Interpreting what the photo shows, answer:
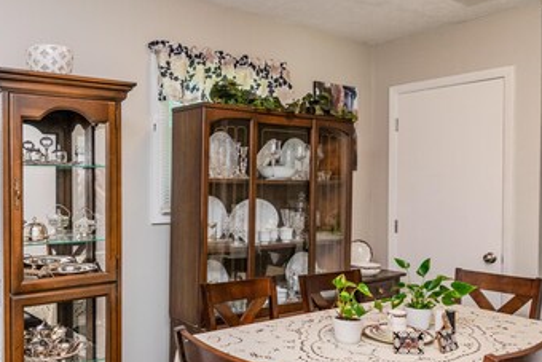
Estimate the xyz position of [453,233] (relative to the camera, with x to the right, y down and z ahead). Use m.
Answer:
(1.23, 0.38, 4.02)

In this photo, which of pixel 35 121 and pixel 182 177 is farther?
pixel 182 177

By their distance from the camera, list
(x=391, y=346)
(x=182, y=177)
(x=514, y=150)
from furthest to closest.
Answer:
(x=514, y=150) > (x=182, y=177) > (x=391, y=346)

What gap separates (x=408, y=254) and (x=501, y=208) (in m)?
0.73

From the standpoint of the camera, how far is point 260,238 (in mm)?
3259

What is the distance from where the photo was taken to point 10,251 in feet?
6.97

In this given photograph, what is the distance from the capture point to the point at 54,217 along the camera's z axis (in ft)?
8.03

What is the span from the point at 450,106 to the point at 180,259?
87.1 inches

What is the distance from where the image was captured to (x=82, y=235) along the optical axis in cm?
249

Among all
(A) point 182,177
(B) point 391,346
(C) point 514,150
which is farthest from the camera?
(C) point 514,150

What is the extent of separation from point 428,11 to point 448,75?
50cm

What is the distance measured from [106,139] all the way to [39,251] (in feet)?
1.94

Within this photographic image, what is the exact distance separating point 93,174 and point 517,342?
1.91 m

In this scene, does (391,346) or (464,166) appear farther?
(464,166)

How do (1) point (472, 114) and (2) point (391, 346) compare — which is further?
(1) point (472, 114)

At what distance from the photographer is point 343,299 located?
223 centimetres

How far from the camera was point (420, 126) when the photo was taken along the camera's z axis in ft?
13.9

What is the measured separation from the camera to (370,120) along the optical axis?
452 cm

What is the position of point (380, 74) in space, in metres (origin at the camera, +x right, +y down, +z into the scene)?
(0.80, -0.80, 4.50)

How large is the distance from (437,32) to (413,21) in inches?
10.6

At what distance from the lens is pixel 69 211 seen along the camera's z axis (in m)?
2.49

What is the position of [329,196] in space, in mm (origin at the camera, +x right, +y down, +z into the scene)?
(351, 110, 3603)

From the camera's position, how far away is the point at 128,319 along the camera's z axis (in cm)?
292
